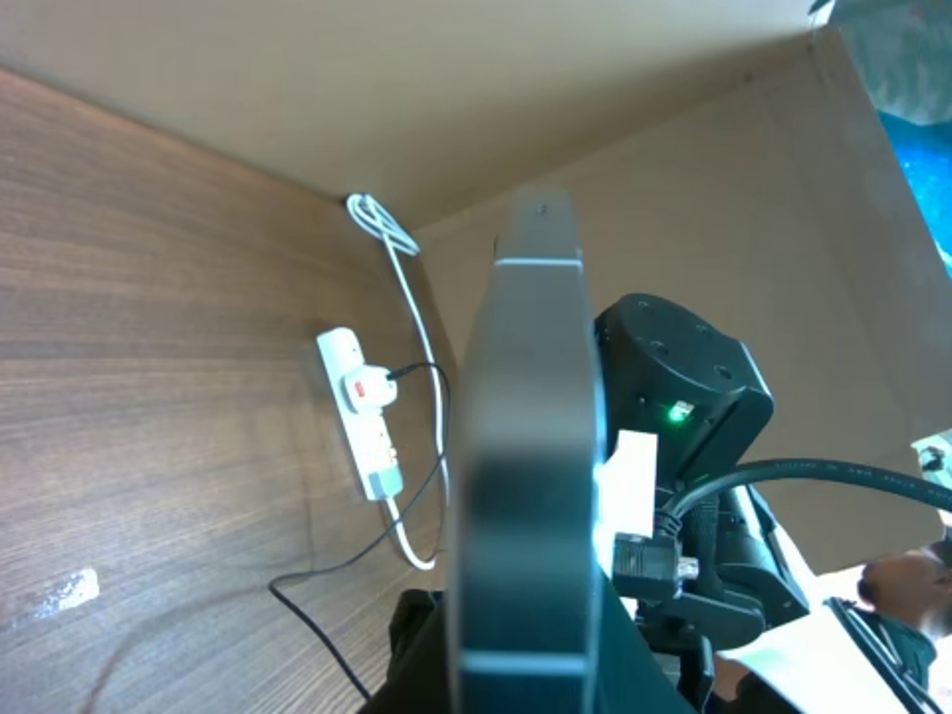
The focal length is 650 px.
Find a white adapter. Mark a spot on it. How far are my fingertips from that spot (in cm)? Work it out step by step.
Where the fingertips would meet: at (530, 585), depth ≈ 9.5 cm
White adapter: at (361, 385), depth ≈ 71.2 cm
Forward = object depth − fingertip depth = 71.2 − 9.5 = 61.7 cm
Right of the fingertips ≈ -19.3 cm
Down from the fingertips ≈ -0.3 cm
Total distance = √(forward² + right² + down²) = √(61.7² + (-19.3)² + (-0.3)²) = 64.6 cm
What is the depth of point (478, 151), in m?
0.933
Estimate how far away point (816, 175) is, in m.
0.994
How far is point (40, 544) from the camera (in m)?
0.380
